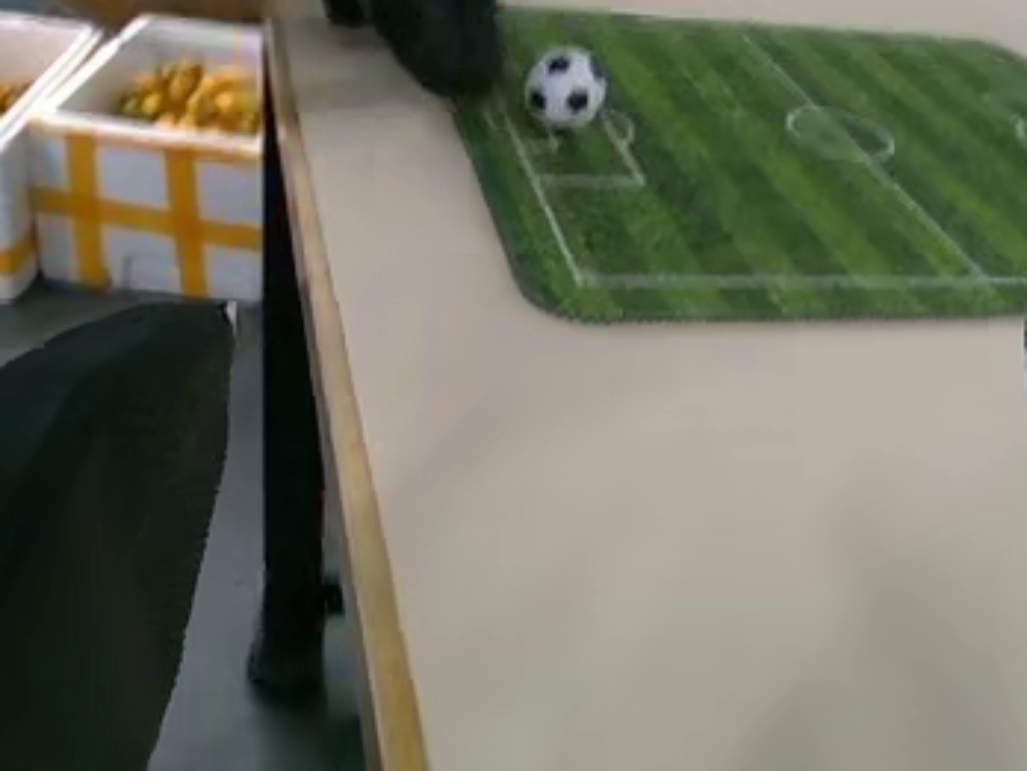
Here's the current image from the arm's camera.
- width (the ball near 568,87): 2 cm.
